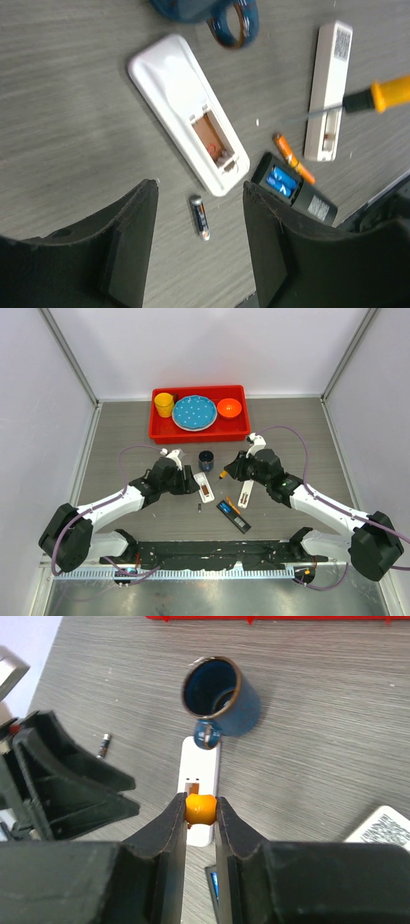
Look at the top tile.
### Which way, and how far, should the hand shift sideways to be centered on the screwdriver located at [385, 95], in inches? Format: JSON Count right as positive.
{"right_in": 4.2}

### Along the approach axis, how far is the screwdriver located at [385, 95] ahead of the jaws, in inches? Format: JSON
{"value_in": 1.4}

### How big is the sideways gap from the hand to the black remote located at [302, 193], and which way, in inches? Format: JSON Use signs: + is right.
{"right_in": 4.4}

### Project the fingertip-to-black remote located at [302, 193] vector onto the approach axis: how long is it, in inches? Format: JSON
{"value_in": 2.6}

